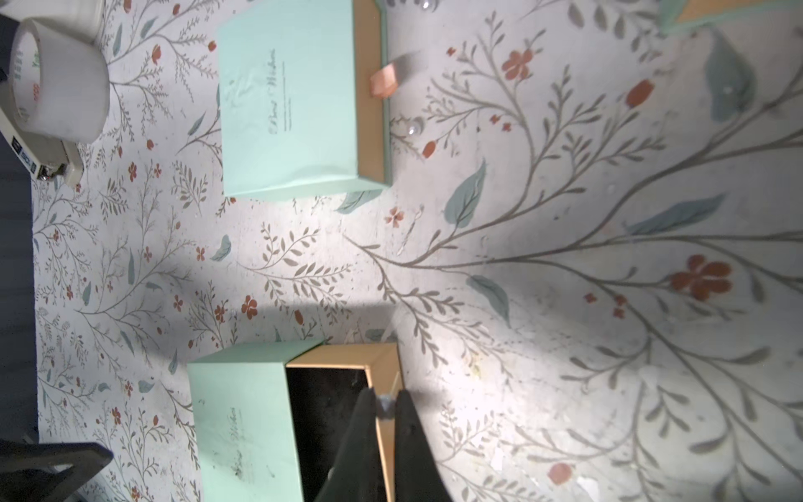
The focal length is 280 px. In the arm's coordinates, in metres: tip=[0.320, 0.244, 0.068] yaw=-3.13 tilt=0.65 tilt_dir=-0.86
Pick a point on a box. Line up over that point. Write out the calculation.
Box: at (305, 133)
Going straight down, the gripper lands at: (391, 407)
Gap right in the picture ≈ -0.055 m
Gap up in the picture ≈ 0.102 m
Picture right, in the arm's axes = (cos(yaw), sin(yaw)) = (cos(-3.13), sin(-3.13)) = (-1.000, -0.012)
Picture up, in the arm's axes = (-sin(yaw), cos(yaw)) = (0.012, -1.000)
Move = gap right × picture right + gap up × picture up = -0.055 × (-1.000, -0.012) + 0.102 × (0.012, -1.000) = (0.056, -0.101) m
Target = tip + move = (0.320, 0.244) + (0.056, -0.101) = (0.376, 0.143) m
Length of the move = √(0.056² + (-0.101)²) = 0.115 m
Lined up before the move (within 0.02 m)? 0.115 ≥ 0.02, so no
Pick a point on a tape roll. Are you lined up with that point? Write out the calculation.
Tape roll: at (60, 72)
Going straight down, the gripper lands at: (391, 407)
Gap right in the picture ≈ -0.347 m
Gap up in the picture ≈ 0.200 m
Picture right, in the arm's axes = (cos(yaw), sin(yaw)) = (cos(-3.13), sin(-3.13)) = (-1.000, -0.012)
Picture up, in the arm's axes = (-sin(yaw), cos(yaw)) = (0.012, -1.000)
Move = gap right × picture right + gap up × picture up = -0.347 × (-1.000, -0.012) + 0.200 × (0.012, -1.000) = (0.349, -0.196) m
Target = tip + move = (0.320, 0.244) + (0.349, -0.196) = (0.669, 0.048) m
Length of the move = √(0.349² + (-0.196)²) = 0.400 m
Lined up (within 0.02 m)? 0.400 ≥ 0.02, so no
